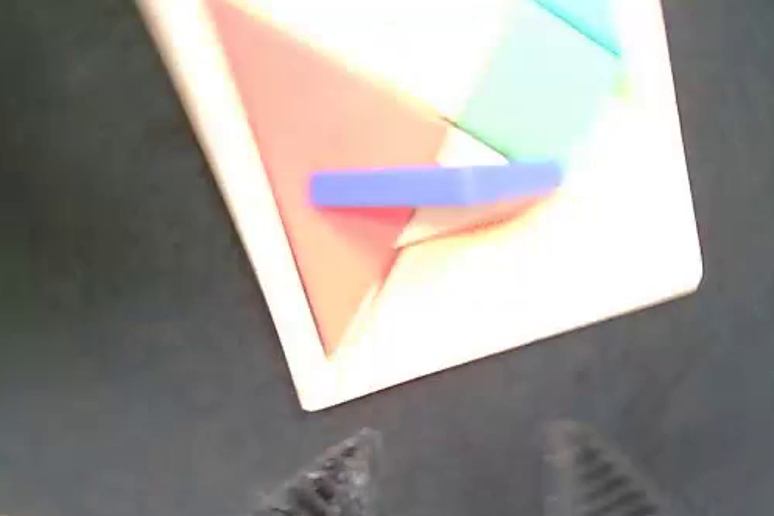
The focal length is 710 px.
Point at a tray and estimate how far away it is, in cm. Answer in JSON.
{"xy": [282, 292], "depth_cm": 18.8}
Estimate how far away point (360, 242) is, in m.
0.188
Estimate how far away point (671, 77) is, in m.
0.196
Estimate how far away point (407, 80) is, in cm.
18.1
